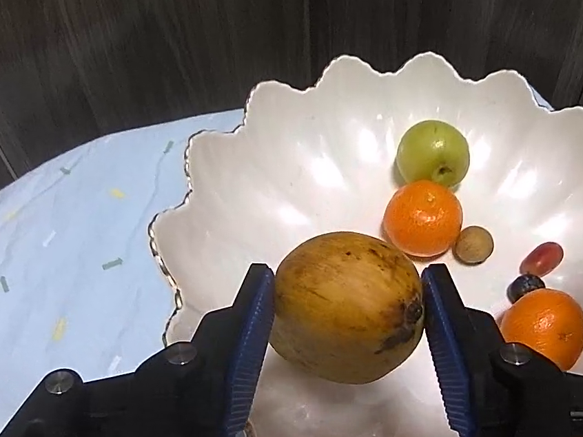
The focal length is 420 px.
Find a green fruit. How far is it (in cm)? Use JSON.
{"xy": [432, 153], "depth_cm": 25.7}
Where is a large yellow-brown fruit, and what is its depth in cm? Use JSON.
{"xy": [349, 308], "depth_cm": 9.3}
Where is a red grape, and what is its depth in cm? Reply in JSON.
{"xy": [542, 258], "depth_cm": 22.9}
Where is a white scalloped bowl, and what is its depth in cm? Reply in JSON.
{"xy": [284, 146], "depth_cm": 27.0}
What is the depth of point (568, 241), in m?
0.24
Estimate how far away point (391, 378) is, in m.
0.19
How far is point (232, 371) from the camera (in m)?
0.07
